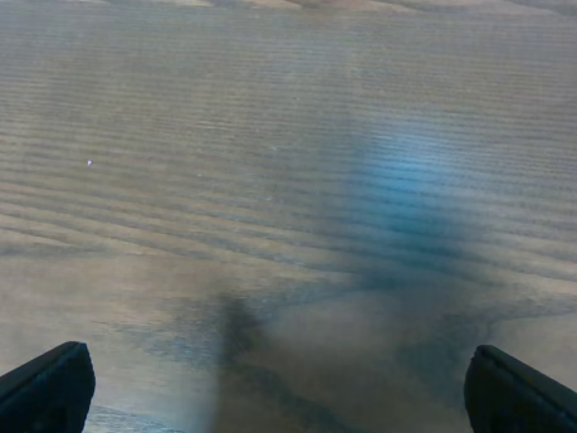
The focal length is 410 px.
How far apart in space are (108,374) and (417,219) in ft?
0.510

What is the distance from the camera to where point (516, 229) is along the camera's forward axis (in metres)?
0.193

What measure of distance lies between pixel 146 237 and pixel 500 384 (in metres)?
0.163

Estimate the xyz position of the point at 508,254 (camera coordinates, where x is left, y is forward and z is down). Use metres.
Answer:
(-0.100, 0.188, 0.017)

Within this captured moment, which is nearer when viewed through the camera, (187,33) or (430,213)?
(430,213)

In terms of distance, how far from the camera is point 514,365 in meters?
0.082

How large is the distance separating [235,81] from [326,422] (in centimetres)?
18.7

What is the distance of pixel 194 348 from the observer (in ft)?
0.569

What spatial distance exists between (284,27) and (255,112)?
2.83 inches

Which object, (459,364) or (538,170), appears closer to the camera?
(459,364)

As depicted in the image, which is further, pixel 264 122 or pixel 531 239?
pixel 264 122

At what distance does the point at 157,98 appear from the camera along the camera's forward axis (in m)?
0.239

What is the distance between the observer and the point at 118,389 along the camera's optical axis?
16.7 centimetres

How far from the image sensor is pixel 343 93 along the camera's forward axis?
23.5 cm

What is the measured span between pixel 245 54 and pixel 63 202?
13.7 cm

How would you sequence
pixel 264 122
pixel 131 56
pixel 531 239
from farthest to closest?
pixel 131 56 > pixel 264 122 > pixel 531 239

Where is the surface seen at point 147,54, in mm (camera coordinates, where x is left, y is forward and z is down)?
(90, 256, -103)

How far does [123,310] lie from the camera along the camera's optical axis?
18.2 cm

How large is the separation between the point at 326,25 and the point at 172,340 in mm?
209

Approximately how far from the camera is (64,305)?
18.4 cm

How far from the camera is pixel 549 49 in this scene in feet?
0.801

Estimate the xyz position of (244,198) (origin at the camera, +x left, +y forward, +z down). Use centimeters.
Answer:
(2.2, 20.6, -0.9)

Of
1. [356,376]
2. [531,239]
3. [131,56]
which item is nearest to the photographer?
[356,376]
